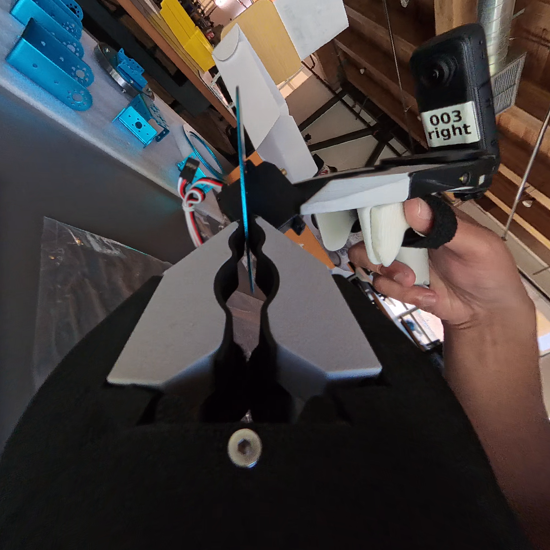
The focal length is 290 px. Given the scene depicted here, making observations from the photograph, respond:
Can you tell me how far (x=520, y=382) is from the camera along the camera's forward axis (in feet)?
0.835

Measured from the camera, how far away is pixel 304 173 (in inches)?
34.25

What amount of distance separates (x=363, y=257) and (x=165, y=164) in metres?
0.281

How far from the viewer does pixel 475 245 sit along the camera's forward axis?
0.698ft

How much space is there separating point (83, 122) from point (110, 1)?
1062mm

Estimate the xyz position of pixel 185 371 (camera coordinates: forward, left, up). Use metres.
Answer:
(0.067, 0.021, -0.021)

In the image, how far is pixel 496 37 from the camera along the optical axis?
2555 millimetres

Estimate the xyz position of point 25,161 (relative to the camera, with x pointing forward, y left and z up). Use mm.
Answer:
(178, 173, 79)

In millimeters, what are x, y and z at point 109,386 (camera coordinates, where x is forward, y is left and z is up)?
(63, 37, -24)

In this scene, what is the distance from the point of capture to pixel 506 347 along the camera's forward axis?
0.822 ft

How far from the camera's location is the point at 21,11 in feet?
0.784

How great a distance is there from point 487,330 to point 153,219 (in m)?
0.309

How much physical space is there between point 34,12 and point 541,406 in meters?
0.584

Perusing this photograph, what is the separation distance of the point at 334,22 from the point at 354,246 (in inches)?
51.98

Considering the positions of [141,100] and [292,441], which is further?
[141,100]

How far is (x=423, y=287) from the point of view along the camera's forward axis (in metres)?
0.244

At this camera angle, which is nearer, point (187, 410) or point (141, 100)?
point (187, 410)

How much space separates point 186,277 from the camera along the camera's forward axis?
0.093 metres

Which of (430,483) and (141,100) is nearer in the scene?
(430,483)

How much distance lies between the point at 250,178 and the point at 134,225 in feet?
0.458

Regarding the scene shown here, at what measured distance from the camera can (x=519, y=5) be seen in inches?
100.82
